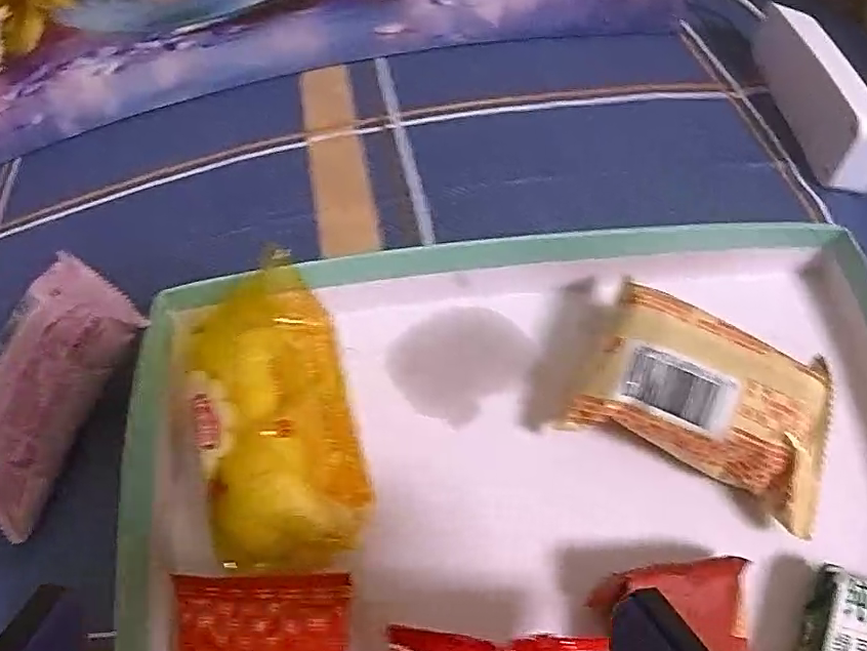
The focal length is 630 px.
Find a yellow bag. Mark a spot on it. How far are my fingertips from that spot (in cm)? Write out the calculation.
Where the fingertips would meet: pixel (347, 576), depth ~ 12.9 cm
Yellow bag: pixel (277, 420), depth ~ 18.5 cm
Ahead = object depth - fingertip depth = 18.5 - 12.9 = 5.6 cm
Right of the fingertips ~ -2.0 cm
Down from the fingertips ~ -3.1 cm
Straight-line distance = sqrt(ahead**2 + right**2 + down**2) = sqrt(5.6**2 + (-2.0)**2 + (-3.1)**2) = 6.7 cm
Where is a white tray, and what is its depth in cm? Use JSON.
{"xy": [536, 250], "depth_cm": 22.3}
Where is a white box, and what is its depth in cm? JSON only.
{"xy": [823, 107], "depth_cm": 22.4}
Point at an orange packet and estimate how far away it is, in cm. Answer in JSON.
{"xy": [701, 400], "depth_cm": 17.4}
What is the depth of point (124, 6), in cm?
28.3
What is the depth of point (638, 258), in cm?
22.3
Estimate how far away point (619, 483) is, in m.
0.203
